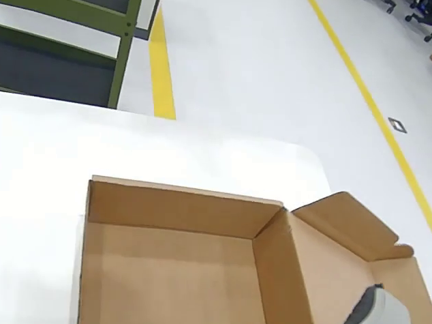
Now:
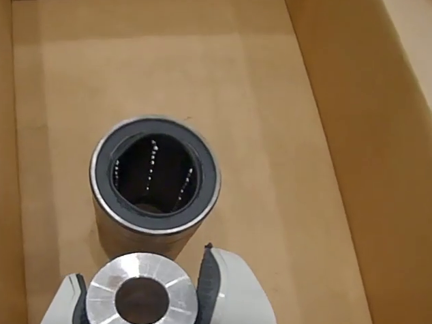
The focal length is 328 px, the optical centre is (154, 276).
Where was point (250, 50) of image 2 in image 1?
[228, 275]
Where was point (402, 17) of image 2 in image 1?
[314, 286]
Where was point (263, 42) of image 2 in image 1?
[236, 271]
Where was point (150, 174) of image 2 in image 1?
out of view
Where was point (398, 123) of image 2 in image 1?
out of view
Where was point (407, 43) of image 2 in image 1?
[313, 306]
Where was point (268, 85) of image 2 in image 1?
[237, 300]
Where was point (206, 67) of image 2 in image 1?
[200, 284]
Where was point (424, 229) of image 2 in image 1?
out of view
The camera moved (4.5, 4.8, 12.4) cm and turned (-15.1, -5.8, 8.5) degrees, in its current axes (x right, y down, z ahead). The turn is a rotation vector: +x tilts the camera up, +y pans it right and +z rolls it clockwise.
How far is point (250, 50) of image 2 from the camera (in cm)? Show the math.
In image 1: (228, 275)
Lens distortion: too large to triangulate
Estimated depth ≈ 22.1 cm
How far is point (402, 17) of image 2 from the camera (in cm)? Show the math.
In image 1: (314, 286)
Lens distortion: too large to triangulate
Estimated depth ≈ 16.7 cm
